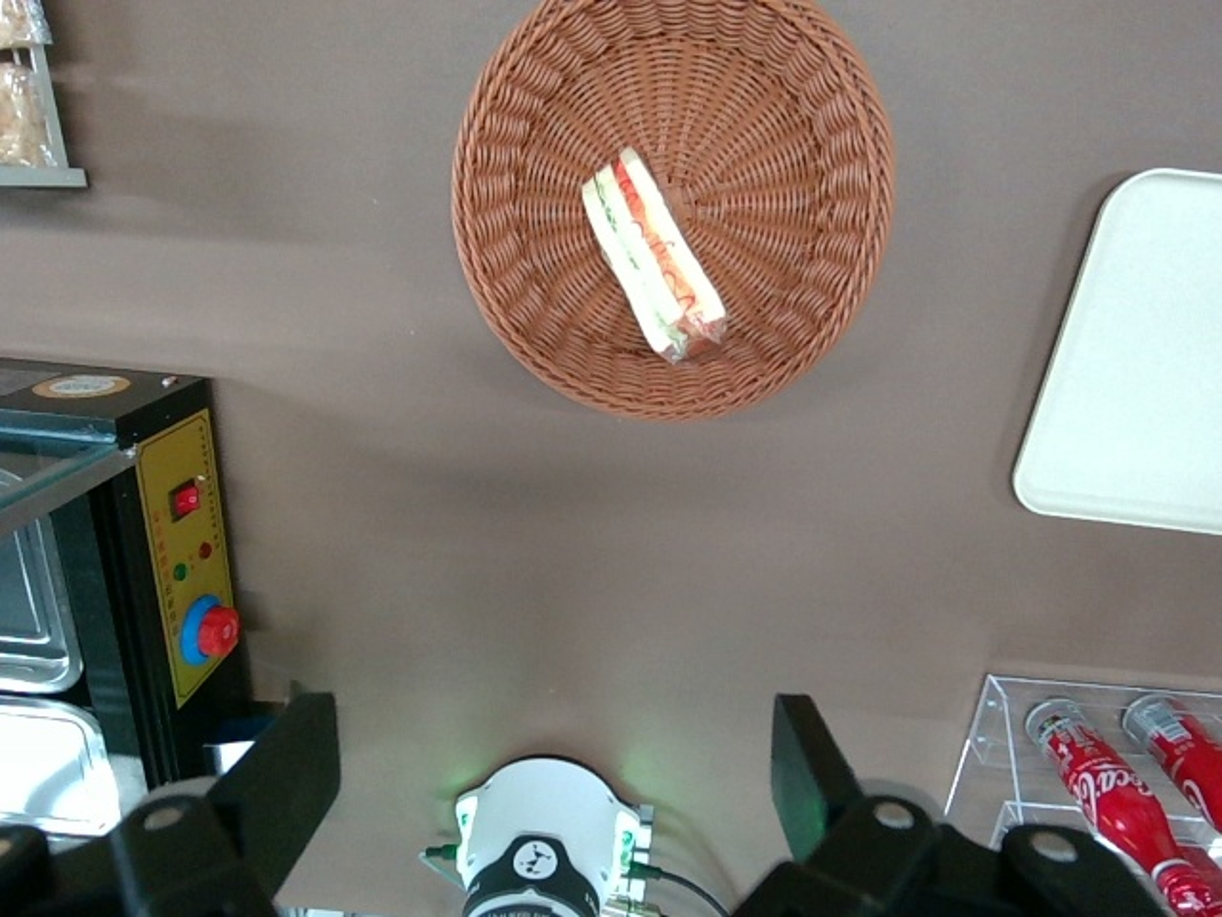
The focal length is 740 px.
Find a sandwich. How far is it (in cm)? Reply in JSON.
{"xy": [653, 258], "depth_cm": 47.2}
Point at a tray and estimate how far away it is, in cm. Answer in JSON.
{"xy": [1125, 365], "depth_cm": 56.3}
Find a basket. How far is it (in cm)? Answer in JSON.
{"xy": [554, 287], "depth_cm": 56.0}
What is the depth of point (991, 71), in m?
0.498
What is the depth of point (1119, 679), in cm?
66.6
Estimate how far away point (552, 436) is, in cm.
61.1
